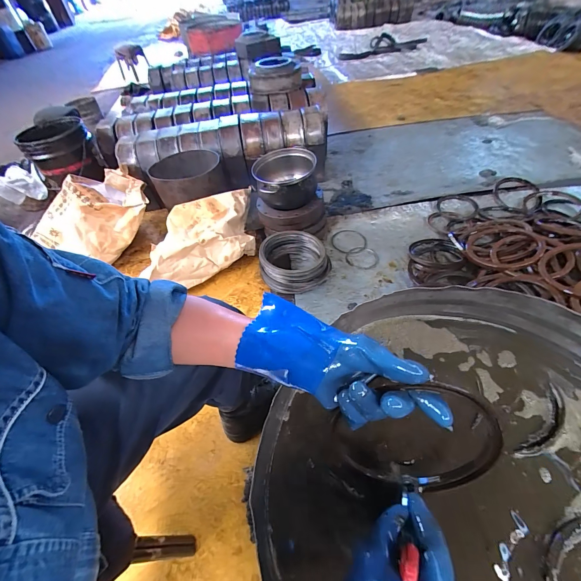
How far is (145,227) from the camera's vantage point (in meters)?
1.39

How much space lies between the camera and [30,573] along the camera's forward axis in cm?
18.7

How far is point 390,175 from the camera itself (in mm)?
1474

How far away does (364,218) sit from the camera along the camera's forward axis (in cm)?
119.3

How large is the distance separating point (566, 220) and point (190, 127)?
63.53 inches

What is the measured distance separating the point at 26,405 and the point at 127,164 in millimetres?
1442

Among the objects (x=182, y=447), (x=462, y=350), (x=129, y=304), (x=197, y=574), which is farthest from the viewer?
(x=182, y=447)

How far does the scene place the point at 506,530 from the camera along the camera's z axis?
14.37 inches

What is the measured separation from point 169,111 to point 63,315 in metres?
1.85

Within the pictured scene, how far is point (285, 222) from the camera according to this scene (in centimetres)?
102.6

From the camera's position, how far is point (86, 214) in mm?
1125

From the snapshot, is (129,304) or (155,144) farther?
(155,144)

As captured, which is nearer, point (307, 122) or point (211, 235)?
point (211, 235)

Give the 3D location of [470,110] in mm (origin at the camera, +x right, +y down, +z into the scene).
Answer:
(1322, -1328, 2202)

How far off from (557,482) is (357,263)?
75.6 centimetres

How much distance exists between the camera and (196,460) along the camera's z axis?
2.353 feet

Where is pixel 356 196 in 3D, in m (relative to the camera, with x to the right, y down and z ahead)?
(0.283, -0.403, 1.279)

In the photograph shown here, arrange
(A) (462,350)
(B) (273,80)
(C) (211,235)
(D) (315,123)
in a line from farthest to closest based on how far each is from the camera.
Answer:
(B) (273,80) > (D) (315,123) > (C) (211,235) > (A) (462,350)

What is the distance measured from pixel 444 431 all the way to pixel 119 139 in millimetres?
1869

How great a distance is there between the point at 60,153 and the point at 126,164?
358mm

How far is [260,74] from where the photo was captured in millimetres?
1660

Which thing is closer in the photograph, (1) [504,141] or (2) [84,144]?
(2) [84,144]

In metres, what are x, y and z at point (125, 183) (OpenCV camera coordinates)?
(-0.691, -0.447, 1.250)
